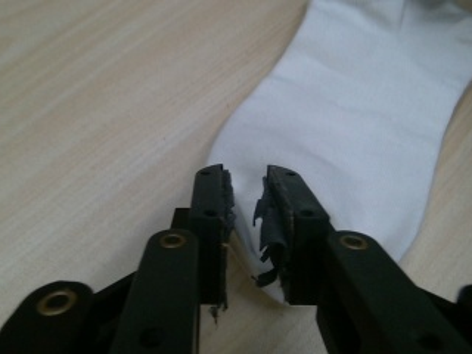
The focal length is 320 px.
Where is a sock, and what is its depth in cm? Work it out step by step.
Location: (341, 120)
Edge pixels: (252, 94), (434, 171)
Span in the image = sqrt((434 - 252)^2 + (171 - 94)^2) = 198 px
Physical span ≈ 8.4 cm
Depth = focal length * physical span / span in the image = 320 * 8.4 / 198 = 13.6 cm
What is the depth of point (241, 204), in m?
0.100
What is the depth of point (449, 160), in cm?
14.8
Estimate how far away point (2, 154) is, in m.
0.137
